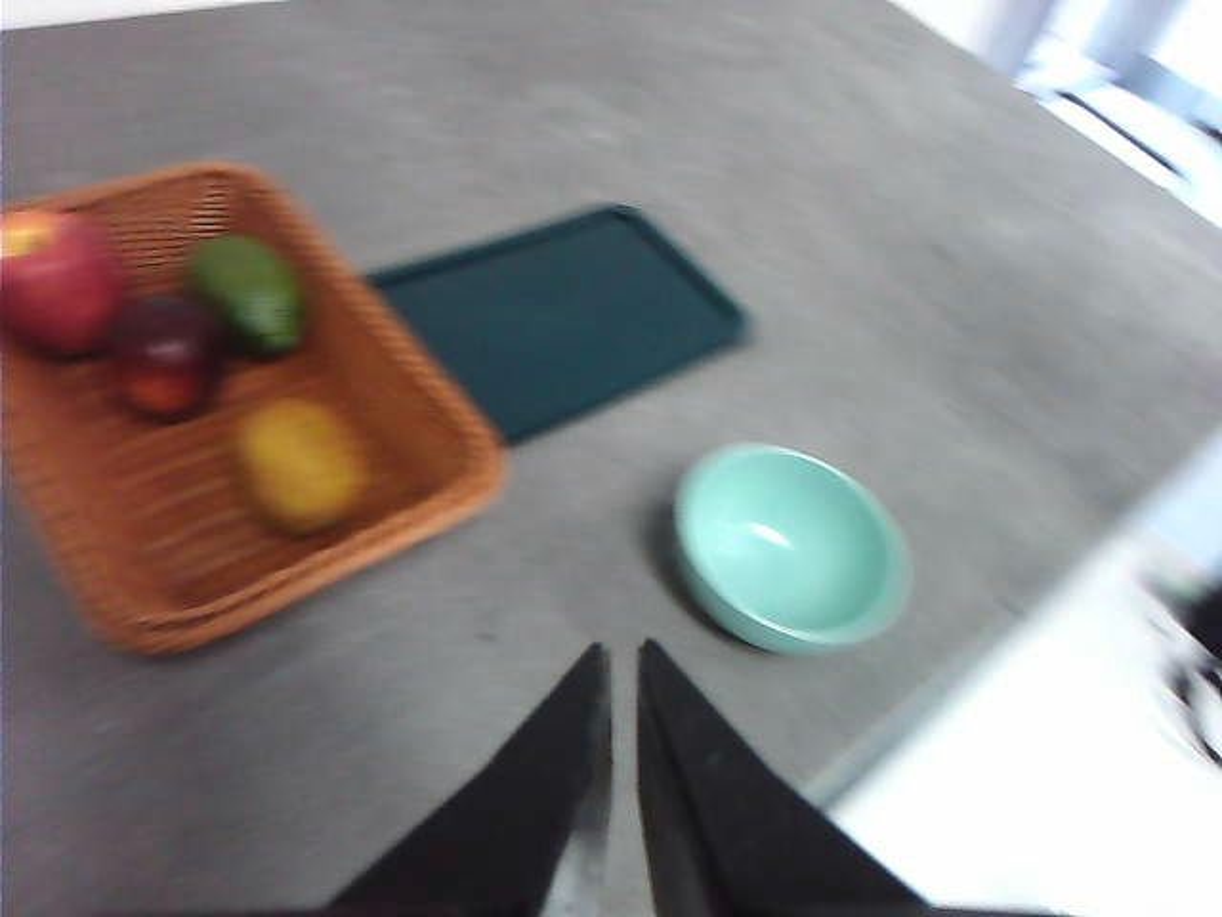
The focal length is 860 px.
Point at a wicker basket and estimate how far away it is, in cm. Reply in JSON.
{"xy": [115, 537], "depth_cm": 41.1}
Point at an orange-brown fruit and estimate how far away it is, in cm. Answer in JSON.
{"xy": [298, 465], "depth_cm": 42.3}
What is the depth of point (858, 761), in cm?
45.1
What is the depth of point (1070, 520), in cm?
59.0
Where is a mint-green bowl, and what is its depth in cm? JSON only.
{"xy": [793, 545], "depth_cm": 51.6}
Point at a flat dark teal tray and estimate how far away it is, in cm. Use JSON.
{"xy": [556, 316], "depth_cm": 60.1}
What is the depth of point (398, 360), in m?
0.465
